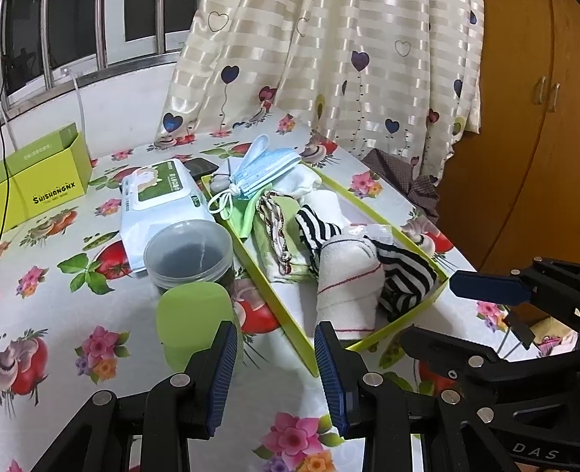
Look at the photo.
larger camera distance the point at (68, 109) or the point at (180, 226):
the point at (68, 109)
the point at (180, 226) / the point at (366, 349) distance:
181mm
the point at (366, 349) range from camera:
192mm
the point at (488, 288) range from camera:
132mm
the point at (402, 404) depth from viewpoint:
61mm
estimated depth of the point at (312, 401):
159mm
the point at (197, 421) distance from viewpoint:
59mm
